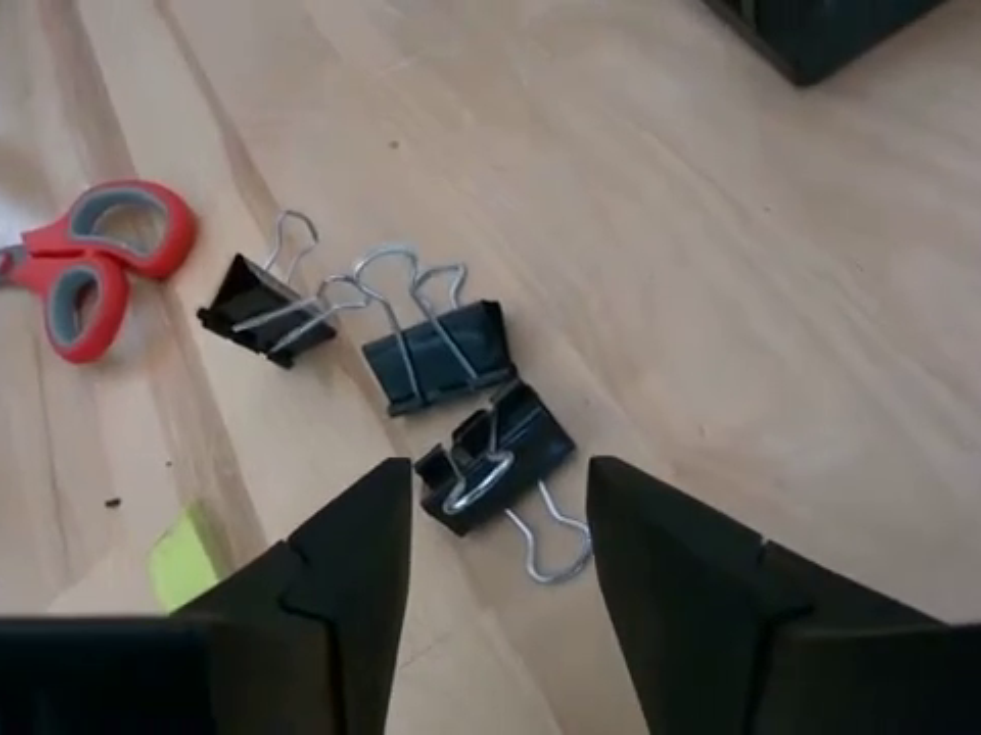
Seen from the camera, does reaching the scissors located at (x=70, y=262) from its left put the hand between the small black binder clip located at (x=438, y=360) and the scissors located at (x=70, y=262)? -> no
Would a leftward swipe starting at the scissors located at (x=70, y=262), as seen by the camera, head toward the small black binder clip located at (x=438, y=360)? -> no
